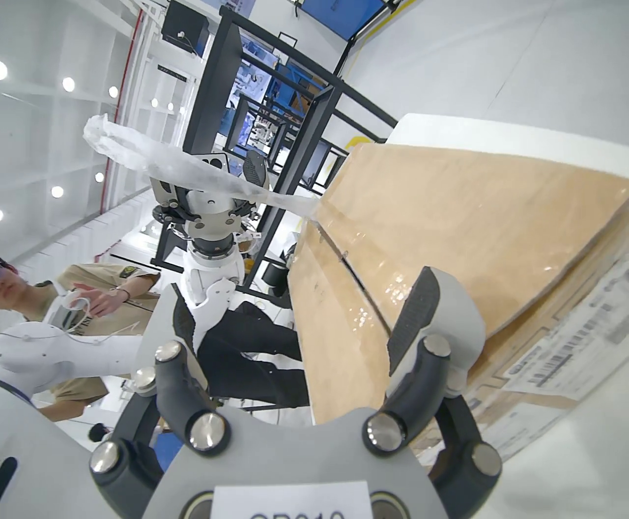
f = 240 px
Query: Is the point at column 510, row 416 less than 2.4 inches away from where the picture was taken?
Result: No
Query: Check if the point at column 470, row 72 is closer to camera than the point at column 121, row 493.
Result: No
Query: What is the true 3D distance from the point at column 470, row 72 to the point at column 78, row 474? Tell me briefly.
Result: roughly 81.4 inches
